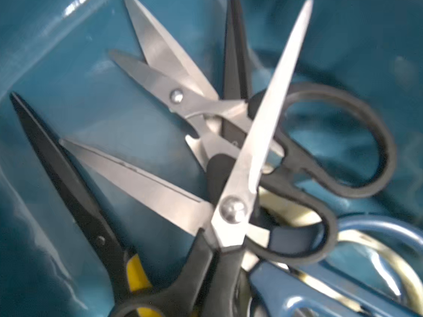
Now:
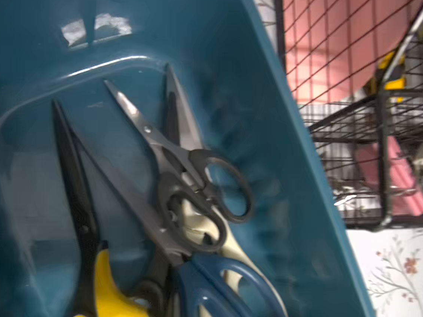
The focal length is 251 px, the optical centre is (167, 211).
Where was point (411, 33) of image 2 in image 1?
out of view
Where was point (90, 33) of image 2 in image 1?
out of view
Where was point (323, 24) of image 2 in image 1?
out of view
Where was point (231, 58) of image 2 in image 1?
out of view
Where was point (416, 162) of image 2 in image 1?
out of view
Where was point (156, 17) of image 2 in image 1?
out of view
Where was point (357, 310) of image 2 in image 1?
out of view
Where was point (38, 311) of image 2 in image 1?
out of view
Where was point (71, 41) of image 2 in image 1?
out of view
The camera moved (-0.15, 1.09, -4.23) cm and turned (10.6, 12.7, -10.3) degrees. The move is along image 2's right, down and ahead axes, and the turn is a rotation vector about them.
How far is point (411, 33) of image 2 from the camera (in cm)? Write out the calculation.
Match in image 1: out of view, so can't triangulate
Depth ≈ 10.1 cm
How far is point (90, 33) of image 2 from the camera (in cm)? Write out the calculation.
Match in image 1: out of view, so can't triangulate
Depth ≈ 13.9 cm
